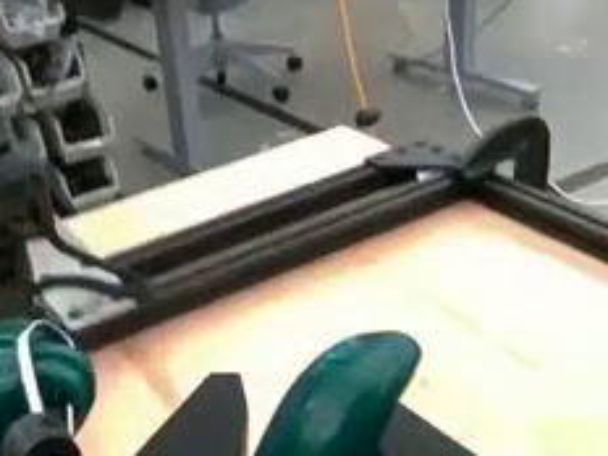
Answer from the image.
Assess if point x=420, y=134 is at a larger distance from the camera than point x=520, y=352. (Y/N)
Answer:
Y
Assess if point x=32, y=111 is at a larger distance from the camera than point x=494, y=69. (Y/N)
Answer:
N
Assess if point x=512, y=95 is at a larger distance from the camera than point x=294, y=35. (Y/N)
Answer:
N
What distance separates point x=454, y=271 from the camera? Use cm. No need to be exact.
Answer:
58
